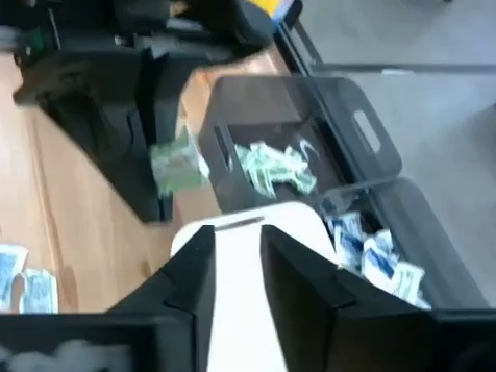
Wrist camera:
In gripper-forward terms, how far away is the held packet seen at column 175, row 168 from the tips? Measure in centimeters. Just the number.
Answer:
5.0
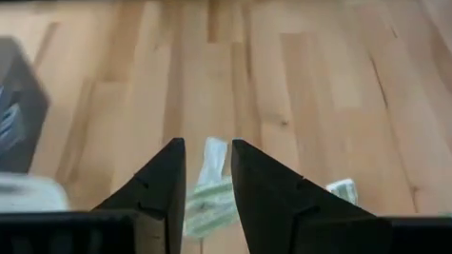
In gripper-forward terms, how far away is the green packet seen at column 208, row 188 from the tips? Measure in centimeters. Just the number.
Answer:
13.7
